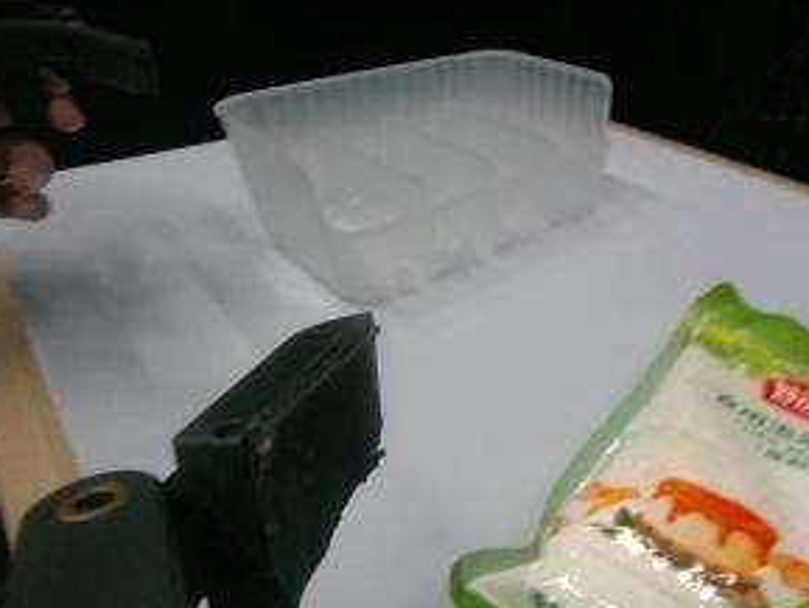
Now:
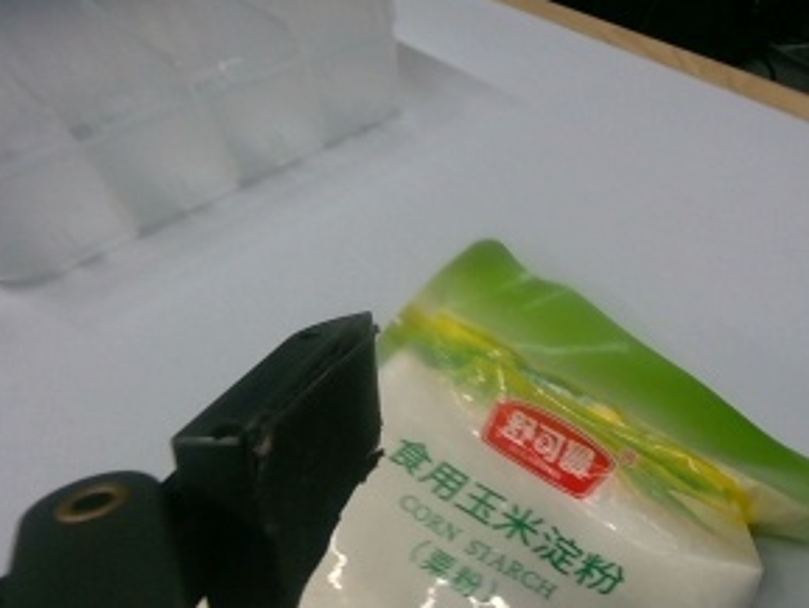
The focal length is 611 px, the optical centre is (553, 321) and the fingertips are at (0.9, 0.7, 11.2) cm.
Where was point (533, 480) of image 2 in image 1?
[805, 422]
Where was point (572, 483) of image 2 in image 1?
out of view
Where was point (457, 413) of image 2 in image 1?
[741, 382]
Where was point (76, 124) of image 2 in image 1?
[410, 200]
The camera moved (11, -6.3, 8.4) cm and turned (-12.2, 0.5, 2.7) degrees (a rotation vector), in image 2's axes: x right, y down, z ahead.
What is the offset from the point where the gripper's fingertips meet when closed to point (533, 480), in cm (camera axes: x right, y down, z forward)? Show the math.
Match in image 1: (805, 422)
Lens distortion: small
Without the rotation = (805, 422) rotated by (12.2, -0.5, -2.7) degrees = (798, 279)
Shift in x = 798 - 533 = 265 px
Pixels from centre = 798 - 553 = 245 px
Depth = (focal length × move right - pixels from centre × move ahead) / shift = (611 × 11 - 245 × 8.4) / 265 = (6721 - 2058) / 265 = 4663 / 265 = 17.6 cm
Right of the camera = (x - centre x) × depth / focal length = (533 - 553) × 17.6 / 611 = -0.6 cm
Down from the camera = (y - centre y) × depth / focal length = (480 - 321) × 17.6 / 611 = 4.6 cm
Offset = (right, down, depth) - fingertips = (-0.6, 4.6, 17.6) - (0.9, 0.7, 11.2) = (-1.5, 3.9, 6.4) cm
Is that point where the fingertips would close? no
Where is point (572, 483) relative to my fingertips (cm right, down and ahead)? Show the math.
Match in image 1: out of view, so can't triangulate
Depth ≈ 17.5 cm
Right of the camera = (x - centre x) × depth / focal length = (572 - 553) × 17.5 / 611 = 0.5 cm
Down from the camera = (y - centre y) × depth / focal length = (483 - 321) × 17.5 / 611 = 4.6 cm
Offset = (right, down, depth) - fingertips = (0.5, 4.6, 17.5) - (0.9, 0.7, 11.2) = (-0.4, 3.9, 6.3) cm
Is that point where the fingertips would close? no
